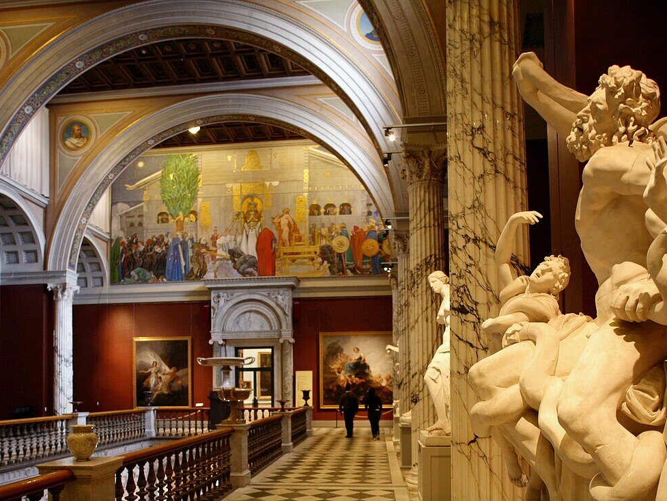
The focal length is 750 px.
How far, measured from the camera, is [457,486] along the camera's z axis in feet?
14.9

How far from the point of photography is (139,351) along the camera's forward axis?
26.3 meters

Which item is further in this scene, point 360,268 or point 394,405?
point 360,268

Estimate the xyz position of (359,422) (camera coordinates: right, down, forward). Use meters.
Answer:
(0.85, 5.61, 24.54)

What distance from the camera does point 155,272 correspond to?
2662cm

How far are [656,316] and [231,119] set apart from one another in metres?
20.0

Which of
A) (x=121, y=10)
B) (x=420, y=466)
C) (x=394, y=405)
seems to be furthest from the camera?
(x=394, y=405)

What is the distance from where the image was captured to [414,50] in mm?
10296

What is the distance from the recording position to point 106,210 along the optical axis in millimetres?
26859

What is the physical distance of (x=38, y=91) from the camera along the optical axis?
56.0ft

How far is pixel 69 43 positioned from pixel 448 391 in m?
13.0

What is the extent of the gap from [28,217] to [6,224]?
35.9 inches

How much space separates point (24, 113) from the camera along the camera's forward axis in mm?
17271

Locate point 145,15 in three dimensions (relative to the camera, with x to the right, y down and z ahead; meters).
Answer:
(-4.09, -5.11, 16.34)

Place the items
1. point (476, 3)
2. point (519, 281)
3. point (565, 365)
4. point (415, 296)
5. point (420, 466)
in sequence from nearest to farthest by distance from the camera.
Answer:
point (565, 365) < point (519, 281) < point (476, 3) < point (420, 466) < point (415, 296)

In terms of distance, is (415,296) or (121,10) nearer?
(415,296)

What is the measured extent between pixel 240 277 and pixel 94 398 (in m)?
6.83

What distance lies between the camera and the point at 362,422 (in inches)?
965

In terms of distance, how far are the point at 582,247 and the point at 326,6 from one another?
13.7 m

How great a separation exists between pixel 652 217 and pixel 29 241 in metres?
21.7

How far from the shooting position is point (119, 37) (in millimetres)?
16613

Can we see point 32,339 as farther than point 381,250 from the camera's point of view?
No

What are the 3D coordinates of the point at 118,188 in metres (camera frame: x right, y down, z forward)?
(-7.81, -2.23, 27.25)
